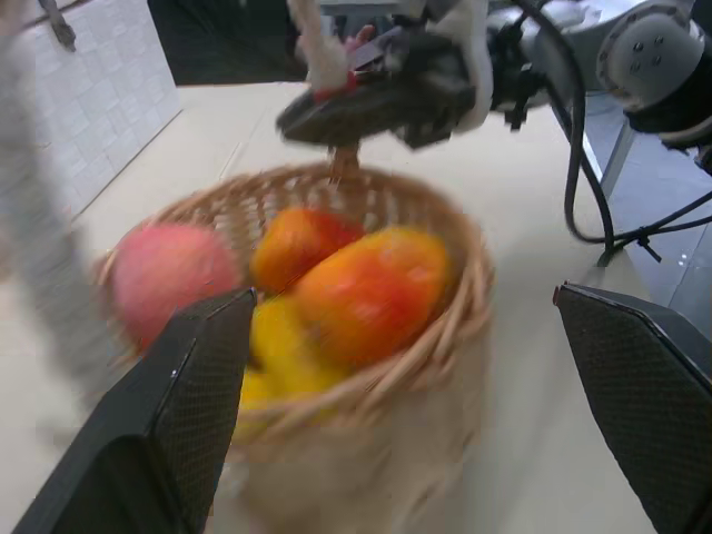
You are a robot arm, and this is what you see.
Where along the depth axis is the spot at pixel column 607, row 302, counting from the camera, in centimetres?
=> around 8 centimetres
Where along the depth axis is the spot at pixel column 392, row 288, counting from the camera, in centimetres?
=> around 19 centimetres
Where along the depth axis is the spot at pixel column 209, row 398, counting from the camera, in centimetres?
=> around 7 centimetres
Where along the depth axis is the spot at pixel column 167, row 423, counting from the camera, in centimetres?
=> around 6 centimetres
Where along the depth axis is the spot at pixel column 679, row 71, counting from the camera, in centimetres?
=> around 26 centimetres
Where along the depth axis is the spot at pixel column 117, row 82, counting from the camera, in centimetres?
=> around 46 centimetres
